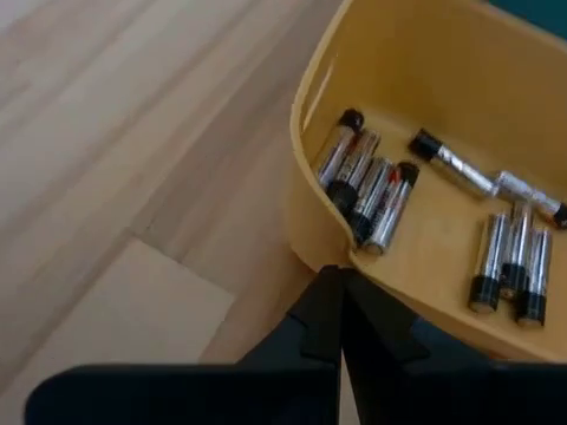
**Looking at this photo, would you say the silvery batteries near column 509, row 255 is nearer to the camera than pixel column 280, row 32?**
yes

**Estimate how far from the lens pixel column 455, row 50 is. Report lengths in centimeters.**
about 15.0 cm

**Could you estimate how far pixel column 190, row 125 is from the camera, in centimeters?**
about 16.1 cm

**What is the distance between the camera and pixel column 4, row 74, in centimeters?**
about 15.4 cm

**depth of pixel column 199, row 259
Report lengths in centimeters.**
about 13.9 cm

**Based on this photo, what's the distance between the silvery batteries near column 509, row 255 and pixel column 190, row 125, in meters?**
about 0.143 m

